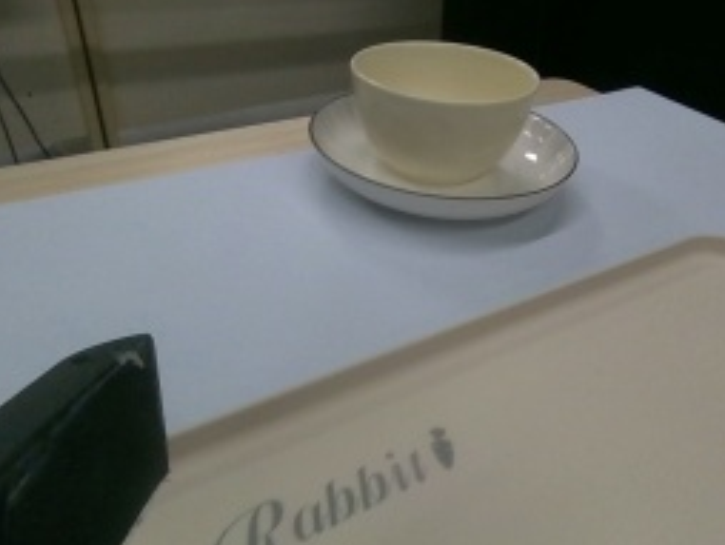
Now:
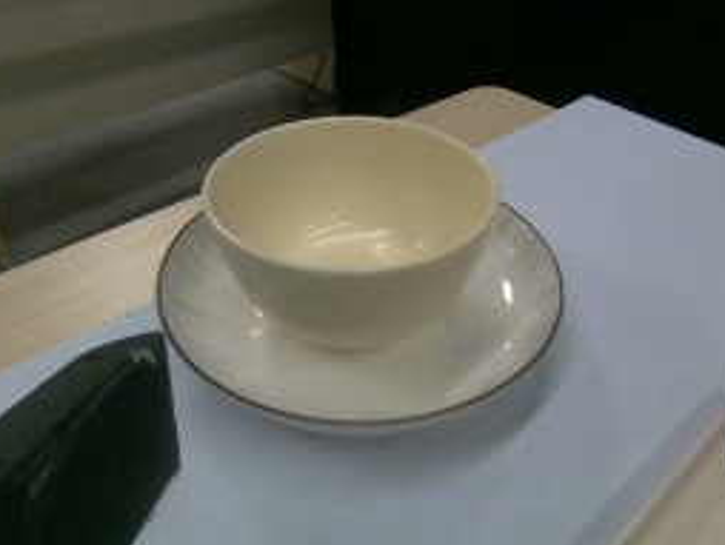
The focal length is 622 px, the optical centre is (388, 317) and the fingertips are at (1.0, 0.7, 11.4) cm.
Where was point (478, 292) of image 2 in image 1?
[515, 165]
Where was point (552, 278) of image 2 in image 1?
[570, 154]
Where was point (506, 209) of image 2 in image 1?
[541, 118]
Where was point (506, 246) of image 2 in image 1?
[538, 137]
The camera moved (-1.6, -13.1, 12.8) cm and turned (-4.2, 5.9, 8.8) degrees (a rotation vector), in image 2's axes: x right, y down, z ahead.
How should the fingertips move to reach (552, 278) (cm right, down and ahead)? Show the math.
Match in image 1: (570, 154)
Lens distortion: small
With the camera's turn undone = (570, 154) rotated by (4.2, -5.9, -8.8) degrees = (476, 87)
Parallax in y = 87 - 278 = -191 px
Pixels from centre = 87 - 317 = -230 px
Depth = (focal length · move down - pixels from centre · move ahead) / parallax = (622 · (-13.1) - (-230) · 12.8) / (-191) = (-8148.2 - (-2944)) / (-191) = -5204.2 / (-191) = 27.2 cm
Right of the camera = (x - centre x) · depth / focal length = (552 - 388) · 27.2 / 622 = 7.2 cm
Down from the camera = (y - centre y) · depth / focal length = (278 - 317) · 27.2 / 622 = -1.7 cm
Offset = (right, down, depth) - fingertips = (7.2, -1.7, 27.2) - (1.0, 0.7, 11.4) = (6.2, -2.4, 15.8) cm
Between the fingers? no
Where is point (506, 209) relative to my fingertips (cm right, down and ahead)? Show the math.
Match in image 1: (541, 118)
Lens distortion: small
With the camera's turn undone = (541, 118) rotated by (4.2, -5.9, -8.8) degrees = (442, 54)
Parallax in y = 54 - 209 = -155 px
Pixels from centre = 54 - 317 = -263 px
Depth = (focal length · move down - pixels from centre · move ahead) / parallax = (622 · (-13.1) - (-263) · 12.8) / (-155) = (-8148.2 - (-3366.4)) / (-155) = -4781.8 / (-155) = 30.9 cm
Right of the camera = (x - centre x) · depth / focal length = (506 - 388) · 30.9 / 622 = 5.9 cm
Down from the camera = (y - centre y) · depth / focal length = (209 - 317) · 30.9 / 622 = -5.4 cm
Offset = (right, down, depth) - fingertips = (5.9, -5.4, 30.9) - (1.0, 0.7, 11.4) = (4.9, -6.1, 19.5) cm
Between the fingers? no
